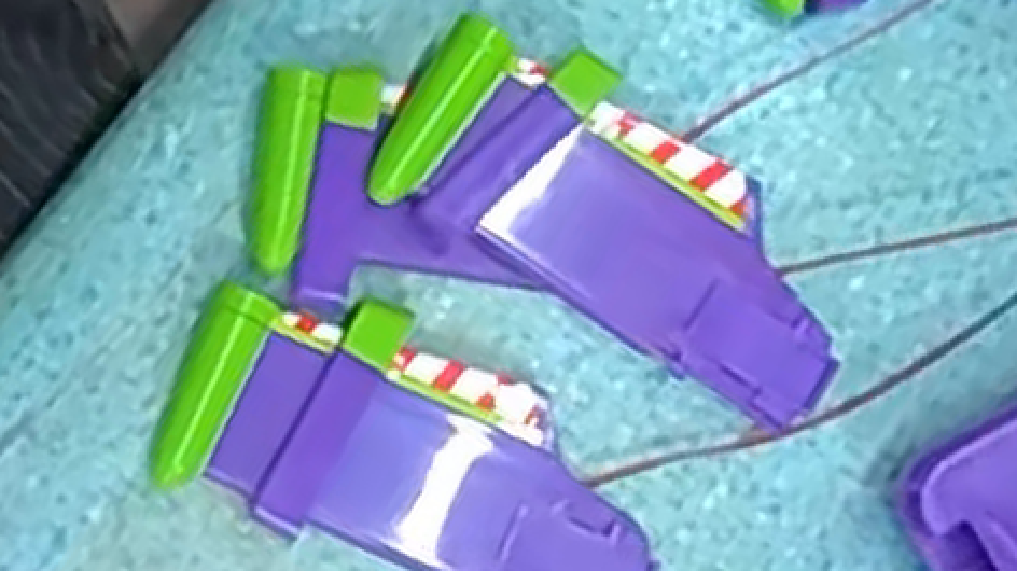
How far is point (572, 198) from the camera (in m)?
0.296
